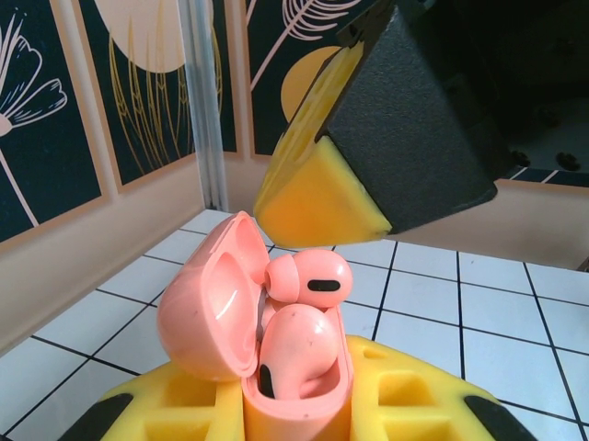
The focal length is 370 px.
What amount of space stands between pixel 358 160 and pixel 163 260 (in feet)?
1.84

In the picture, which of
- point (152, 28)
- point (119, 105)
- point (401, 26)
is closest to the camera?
point (401, 26)

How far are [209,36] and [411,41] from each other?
69.4 cm

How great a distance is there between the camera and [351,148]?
3.70 inches

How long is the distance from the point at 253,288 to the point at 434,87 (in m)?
0.07

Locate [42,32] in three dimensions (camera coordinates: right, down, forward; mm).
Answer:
(-307, -233, 442)

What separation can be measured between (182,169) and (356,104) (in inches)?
27.20

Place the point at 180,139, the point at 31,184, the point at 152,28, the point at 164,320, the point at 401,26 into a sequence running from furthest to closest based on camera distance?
the point at 180,139, the point at 152,28, the point at 31,184, the point at 401,26, the point at 164,320

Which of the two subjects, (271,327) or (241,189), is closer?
(271,327)

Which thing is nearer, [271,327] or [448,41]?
[271,327]

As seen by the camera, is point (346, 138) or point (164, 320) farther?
point (346, 138)

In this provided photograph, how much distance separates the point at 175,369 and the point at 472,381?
402mm

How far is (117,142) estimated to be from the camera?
0.57 metres

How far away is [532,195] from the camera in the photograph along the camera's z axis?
60.6 cm

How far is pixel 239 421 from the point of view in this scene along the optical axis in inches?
2.22

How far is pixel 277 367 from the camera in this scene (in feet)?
0.21

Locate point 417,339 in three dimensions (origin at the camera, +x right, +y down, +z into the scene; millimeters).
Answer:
(150, 141, 436)

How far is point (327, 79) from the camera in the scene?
0.392 feet

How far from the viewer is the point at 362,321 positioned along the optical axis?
467 millimetres

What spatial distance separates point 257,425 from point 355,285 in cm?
48.6

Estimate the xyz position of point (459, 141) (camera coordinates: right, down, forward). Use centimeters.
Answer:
(4.6, -2.2, 9.9)

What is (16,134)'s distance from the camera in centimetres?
43.1

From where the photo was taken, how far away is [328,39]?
621 mm
